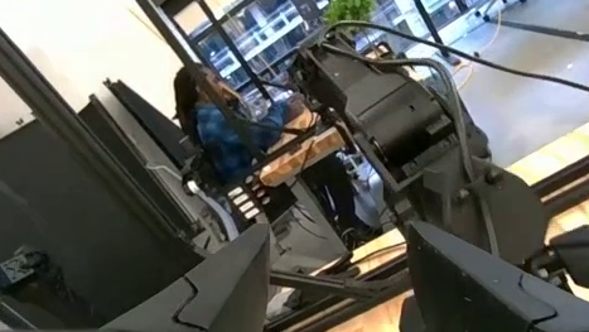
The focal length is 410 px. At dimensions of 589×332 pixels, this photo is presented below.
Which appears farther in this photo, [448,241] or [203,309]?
[448,241]

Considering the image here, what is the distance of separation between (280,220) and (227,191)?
28.1 cm

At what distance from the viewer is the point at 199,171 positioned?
6.115 ft

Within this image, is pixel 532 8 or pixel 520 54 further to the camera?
pixel 532 8

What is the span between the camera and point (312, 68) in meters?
0.467

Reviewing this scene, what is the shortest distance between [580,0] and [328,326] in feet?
13.295

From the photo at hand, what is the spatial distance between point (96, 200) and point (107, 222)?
19.0 centimetres

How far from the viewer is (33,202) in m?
2.795

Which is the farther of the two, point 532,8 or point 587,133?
point 532,8

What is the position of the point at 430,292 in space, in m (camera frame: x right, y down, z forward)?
(0.033, 0.030, 0.097)

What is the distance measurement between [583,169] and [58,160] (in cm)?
324.5

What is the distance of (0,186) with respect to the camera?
2705mm

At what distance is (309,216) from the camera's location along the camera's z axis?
1.884 m

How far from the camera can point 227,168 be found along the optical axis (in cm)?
190.1

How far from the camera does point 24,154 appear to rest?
290.3 centimetres

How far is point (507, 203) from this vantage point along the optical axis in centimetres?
25.6

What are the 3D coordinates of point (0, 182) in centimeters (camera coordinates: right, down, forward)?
(-190.8, 10.8, 271.3)
